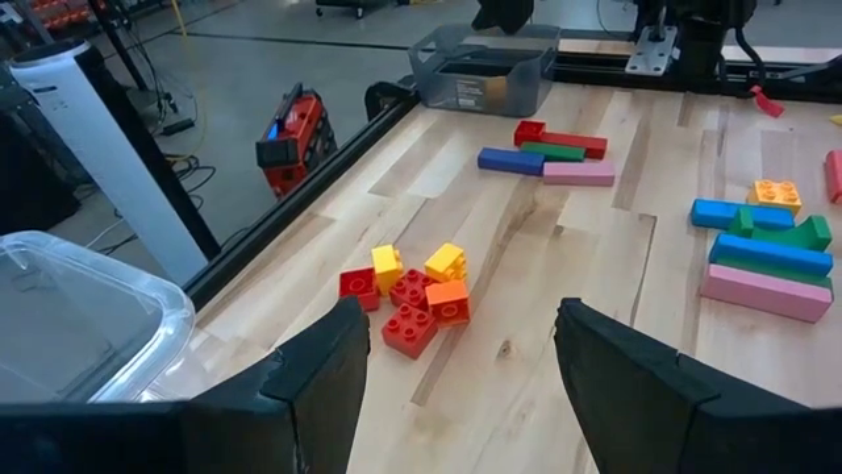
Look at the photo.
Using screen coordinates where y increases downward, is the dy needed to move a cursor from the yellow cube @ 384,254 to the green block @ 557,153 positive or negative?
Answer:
Negative.
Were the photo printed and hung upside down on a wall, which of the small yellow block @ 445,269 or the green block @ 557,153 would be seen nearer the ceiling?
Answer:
The small yellow block.
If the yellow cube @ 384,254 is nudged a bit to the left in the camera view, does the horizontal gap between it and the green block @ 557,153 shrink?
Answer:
No.
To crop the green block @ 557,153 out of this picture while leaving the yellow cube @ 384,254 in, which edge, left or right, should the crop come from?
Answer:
Right.
